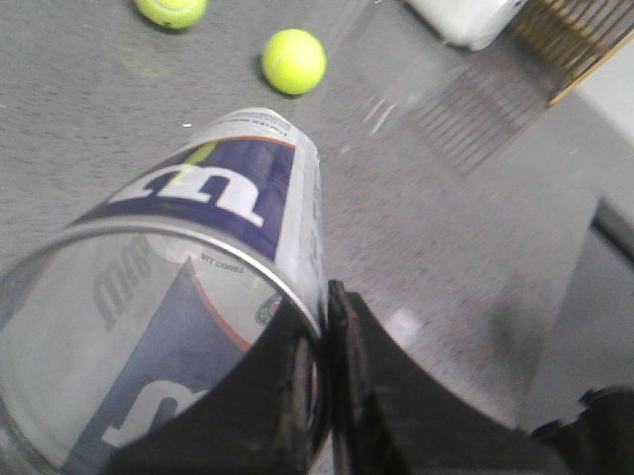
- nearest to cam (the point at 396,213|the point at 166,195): the point at 166,195
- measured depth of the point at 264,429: 6 centimeters
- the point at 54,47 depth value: 40 centimeters
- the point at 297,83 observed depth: 52 centimeters
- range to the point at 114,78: 41 centimeters
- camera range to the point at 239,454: 6 centimeters
